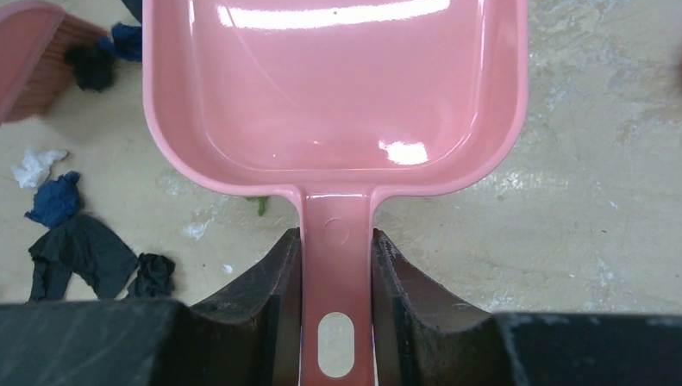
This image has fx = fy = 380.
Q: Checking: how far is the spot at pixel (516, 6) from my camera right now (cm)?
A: around 13.7 cm
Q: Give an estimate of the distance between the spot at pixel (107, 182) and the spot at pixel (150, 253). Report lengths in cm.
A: around 9.0 cm
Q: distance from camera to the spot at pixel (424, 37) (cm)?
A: around 15.2 cm
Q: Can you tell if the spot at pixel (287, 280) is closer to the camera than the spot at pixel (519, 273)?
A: yes
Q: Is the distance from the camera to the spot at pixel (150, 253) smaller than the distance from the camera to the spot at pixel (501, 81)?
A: no
